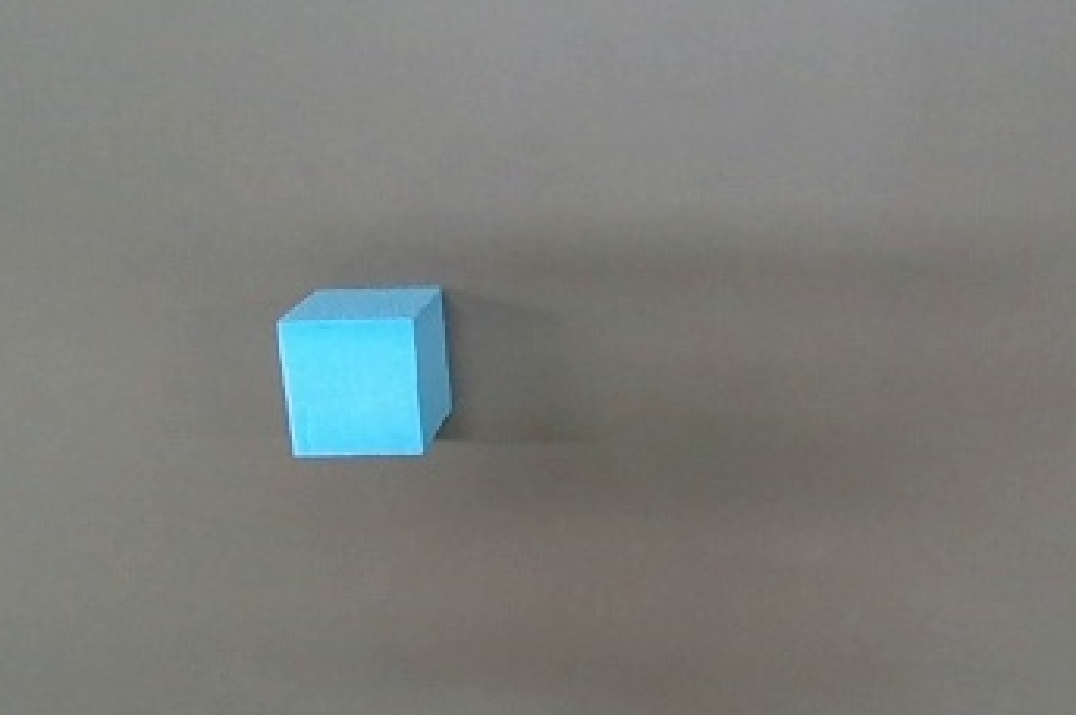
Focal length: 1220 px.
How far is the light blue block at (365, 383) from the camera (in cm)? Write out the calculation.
True size ≈ 7.8 cm
Edges: (362, 288), (369, 457)
Apparent size = √((369 - 362)² + (457 - 288)²) = 169 px
Depth = focal length · true size / apparent size = 1220 · 7.8 / 169 = 56.3 cm
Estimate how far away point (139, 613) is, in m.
0.626
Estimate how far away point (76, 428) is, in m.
0.599
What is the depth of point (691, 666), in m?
0.623
